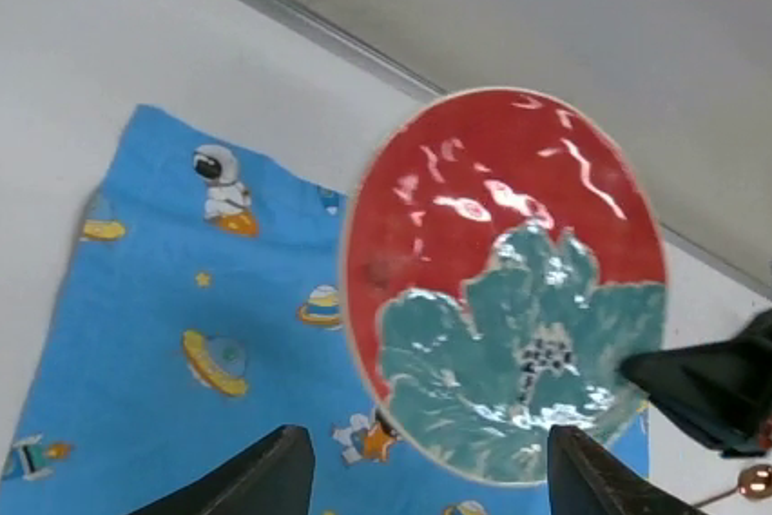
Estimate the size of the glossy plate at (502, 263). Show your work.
True span ≈ 21.1 cm
Edge pixels: (502, 89), (502, 483)
Apparent span = 483 - 89 = 394 px
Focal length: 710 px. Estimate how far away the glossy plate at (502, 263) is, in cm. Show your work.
Distance = focal length × true span / apparent span = 710 × 21.1 / 394 = 38.0 cm
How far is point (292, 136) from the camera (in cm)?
60.5
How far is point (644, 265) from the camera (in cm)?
43.2
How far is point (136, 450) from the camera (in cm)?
46.1
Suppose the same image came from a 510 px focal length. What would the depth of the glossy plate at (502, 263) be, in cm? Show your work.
Distance = focal length × true span / apparent span = 510 × 21.1 / 394 = 27.3 cm
